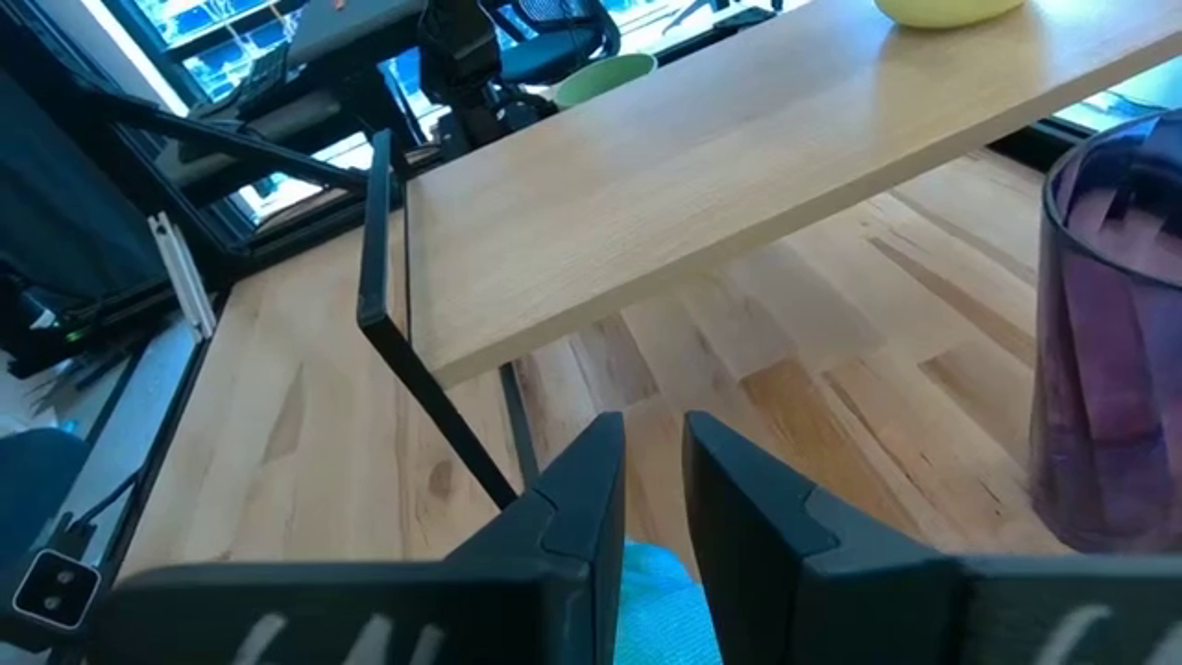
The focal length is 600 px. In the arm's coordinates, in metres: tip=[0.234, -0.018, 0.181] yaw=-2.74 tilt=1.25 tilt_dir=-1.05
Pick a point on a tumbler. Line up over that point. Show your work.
Tumbler: at (1118, 333)
Going straight down, the gripper lands: below the picture
Gap right in the picture ≈ 0.118 m
Gap up in the picture ≈ 0.056 m
Picture right, in the arm's axes = (cos(yaw), sin(yaw)) = (cos(-2.74), sin(-2.74)) = (-0.920, -0.391)
Picture up, in the arm's axes = (-sin(yaw), cos(yaw)) = (0.391, -0.920)
Move = gap right × picture right + gap up × picture up = 0.118 × (-0.920, -0.391) + 0.056 × (0.391, -0.920) = (-0.087, -0.098) m
Target = tip + move = (0.234, -0.018) + (-0.087, -0.098) = (0.147, -0.116) m
Distance to move = √((-0.087)² + (-0.098)²) = 0.131 m
Lined up to begin with (within 0.02 m)? 0.131 ≥ 0.02, so no
